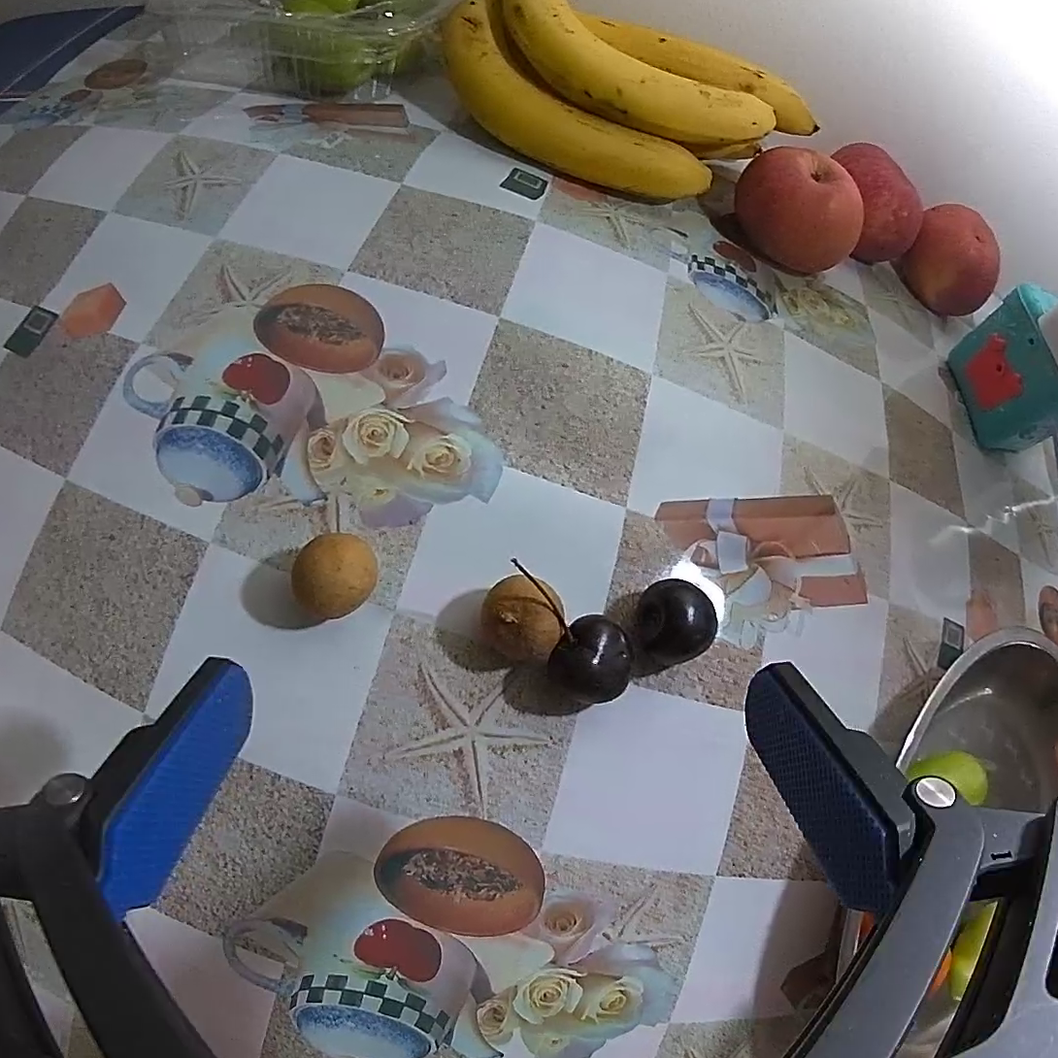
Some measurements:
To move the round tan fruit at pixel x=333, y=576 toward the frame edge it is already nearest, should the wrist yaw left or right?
right
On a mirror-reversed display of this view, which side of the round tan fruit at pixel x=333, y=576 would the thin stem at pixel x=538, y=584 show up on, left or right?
left
